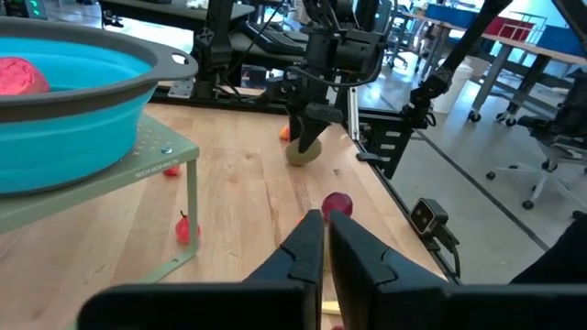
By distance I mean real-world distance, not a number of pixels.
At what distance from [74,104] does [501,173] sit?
3.115 meters

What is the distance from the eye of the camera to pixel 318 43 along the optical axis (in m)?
0.483

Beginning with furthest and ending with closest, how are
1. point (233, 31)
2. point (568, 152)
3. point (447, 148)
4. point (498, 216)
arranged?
point (447, 148) → point (568, 152) → point (498, 216) → point (233, 31)

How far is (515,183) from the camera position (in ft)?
8.193

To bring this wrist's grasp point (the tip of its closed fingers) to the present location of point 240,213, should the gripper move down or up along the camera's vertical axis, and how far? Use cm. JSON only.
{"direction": "down", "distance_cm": 4.8}

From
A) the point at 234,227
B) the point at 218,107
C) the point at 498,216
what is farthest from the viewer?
the point at 498,216

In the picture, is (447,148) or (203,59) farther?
(447,148)

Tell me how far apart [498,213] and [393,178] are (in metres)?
0.747

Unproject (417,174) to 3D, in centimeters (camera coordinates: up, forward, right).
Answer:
(-5.2, 233.3, 96.1)

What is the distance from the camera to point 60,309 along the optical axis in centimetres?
28.3

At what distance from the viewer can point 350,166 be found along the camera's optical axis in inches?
24.37

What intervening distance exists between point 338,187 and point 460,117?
390.3 centimetres

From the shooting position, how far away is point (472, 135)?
10.958ft

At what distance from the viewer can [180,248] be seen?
0.367 metres

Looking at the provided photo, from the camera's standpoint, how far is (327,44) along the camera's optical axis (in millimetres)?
480

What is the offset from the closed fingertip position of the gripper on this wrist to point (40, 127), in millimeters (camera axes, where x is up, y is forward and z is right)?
(41, 49, -148)

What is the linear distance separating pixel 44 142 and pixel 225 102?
59.8 centimetres

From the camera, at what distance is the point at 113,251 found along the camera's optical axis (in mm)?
346

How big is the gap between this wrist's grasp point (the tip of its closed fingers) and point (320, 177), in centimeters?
45.6

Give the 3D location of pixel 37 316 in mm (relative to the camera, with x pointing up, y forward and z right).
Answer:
(-139, 275, -241)

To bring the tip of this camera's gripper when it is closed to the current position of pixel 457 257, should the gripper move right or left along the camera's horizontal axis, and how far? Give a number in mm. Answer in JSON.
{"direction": "right", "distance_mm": 219}

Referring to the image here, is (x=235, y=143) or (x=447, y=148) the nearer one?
(x=235, y=143)

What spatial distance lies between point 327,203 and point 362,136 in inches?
18.31

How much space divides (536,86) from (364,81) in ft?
13.871

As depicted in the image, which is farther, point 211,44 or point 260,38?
point 260,38

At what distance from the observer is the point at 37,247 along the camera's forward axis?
1.093 feet

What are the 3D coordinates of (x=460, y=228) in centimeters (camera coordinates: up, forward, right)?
(-38.0, 184.3, 103.2)
